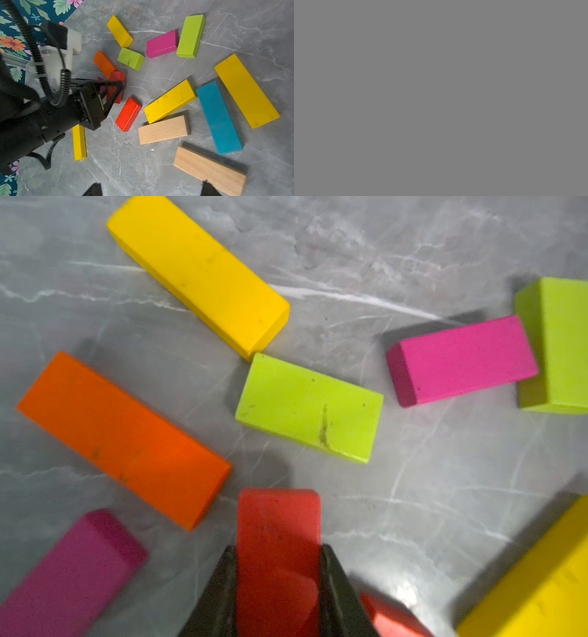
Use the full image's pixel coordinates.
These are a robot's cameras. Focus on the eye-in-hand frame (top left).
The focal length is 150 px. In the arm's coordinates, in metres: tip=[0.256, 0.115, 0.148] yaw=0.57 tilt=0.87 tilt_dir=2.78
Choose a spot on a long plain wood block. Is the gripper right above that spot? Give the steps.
Long plain wood block: at (210, 172)
Going straight down, the gripper lands at: (200, 165)
Offset right in the image ~ 0.012 m
Offset up in the image ~ -0.007 m
Image right, in the arm's axes = (cos(yaw), sin(yaw)) = (cos(0.57), sin(0.57)) = (0.842, 0.540)
Image up, in the arm's axes = (-sin(yaw), cos(yaw)) = (-0.540, 0.842)
Move = offset right * image right + offset up * image up = 0.012 * (0.842, 0.540) + (-0.007) * (-0.540, 0.842) = (0.014, 0.001) m
Goal = tip + move = (0.256, 0.115) + (0.014, 0.001) = (0.270, 0.116) m
Distance to move = sqrt(0.014**2 + 0.001**2) = 0.014 m
Lined up (within 0.02 m)? 0.014 < 0.02, so yes
